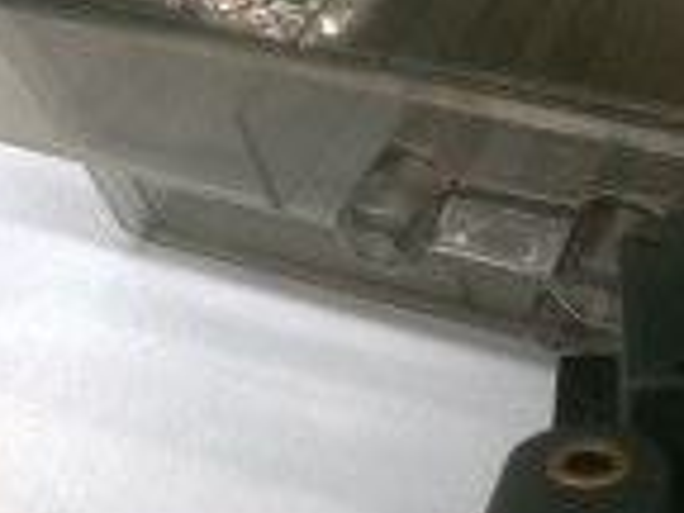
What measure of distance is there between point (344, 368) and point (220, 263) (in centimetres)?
4.1

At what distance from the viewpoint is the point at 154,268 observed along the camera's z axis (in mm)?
239

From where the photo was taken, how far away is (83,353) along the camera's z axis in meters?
0.228

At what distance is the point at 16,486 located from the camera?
0.212 meters

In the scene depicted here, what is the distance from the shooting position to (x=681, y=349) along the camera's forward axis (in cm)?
7.8

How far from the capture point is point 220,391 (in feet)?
0.704

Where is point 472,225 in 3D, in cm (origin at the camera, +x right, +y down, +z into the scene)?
(1.6, -0.4, 12.9)

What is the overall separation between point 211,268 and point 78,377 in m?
0.034

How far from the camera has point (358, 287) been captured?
0.717 ft

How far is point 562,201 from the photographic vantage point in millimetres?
120

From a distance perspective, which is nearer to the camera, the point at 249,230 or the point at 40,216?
the point at 249,230

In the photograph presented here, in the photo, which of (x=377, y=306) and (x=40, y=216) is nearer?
(x=377, y=306)

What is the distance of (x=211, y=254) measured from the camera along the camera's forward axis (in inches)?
9.33

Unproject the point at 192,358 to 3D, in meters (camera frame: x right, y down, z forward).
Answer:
(-0.028, 0.020, 0.221)

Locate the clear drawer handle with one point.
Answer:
(463, 220)

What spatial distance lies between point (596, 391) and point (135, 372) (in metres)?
0.145

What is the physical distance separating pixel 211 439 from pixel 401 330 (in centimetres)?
4.1
